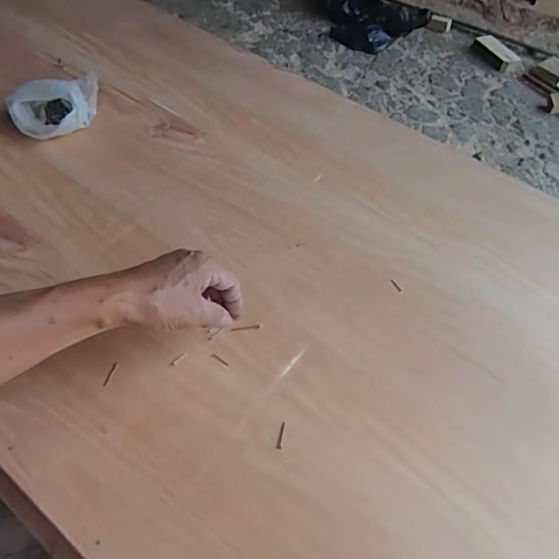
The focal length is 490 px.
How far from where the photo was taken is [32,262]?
0.578 meters

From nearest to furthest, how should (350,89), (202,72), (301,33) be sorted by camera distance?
(202,72)
(350,89)
(301,33)

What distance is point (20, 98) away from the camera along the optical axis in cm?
67.1

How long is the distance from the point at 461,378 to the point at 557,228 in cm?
30.7

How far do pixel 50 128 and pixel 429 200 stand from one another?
562 millimetres

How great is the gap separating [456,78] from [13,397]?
115.1 centimetres

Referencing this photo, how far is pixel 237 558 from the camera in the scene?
42.3 centimetres

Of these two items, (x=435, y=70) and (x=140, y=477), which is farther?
(x=435, y=70)

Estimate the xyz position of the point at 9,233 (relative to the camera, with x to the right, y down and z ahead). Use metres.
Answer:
(-0.334, -0.059, 0.597)

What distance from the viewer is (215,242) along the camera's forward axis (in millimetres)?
618

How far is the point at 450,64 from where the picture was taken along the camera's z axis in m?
1.211

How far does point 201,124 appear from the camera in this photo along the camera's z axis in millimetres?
763

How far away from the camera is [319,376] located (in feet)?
1.746

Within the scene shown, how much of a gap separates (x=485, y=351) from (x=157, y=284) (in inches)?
14.88

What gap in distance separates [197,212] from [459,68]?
90.5cm

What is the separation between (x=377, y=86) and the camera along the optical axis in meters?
1.105

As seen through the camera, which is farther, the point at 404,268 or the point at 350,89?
the point at 350,89

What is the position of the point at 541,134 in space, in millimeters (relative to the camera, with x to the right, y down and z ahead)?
(569, -317, 1053)

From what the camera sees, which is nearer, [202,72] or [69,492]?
[69,492]

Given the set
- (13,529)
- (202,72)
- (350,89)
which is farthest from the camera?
(350,89)

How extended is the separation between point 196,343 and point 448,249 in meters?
0.360

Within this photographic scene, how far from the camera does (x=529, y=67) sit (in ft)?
3.976

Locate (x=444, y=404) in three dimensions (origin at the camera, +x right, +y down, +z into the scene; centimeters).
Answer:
(17.2, 12.8, 52.8)
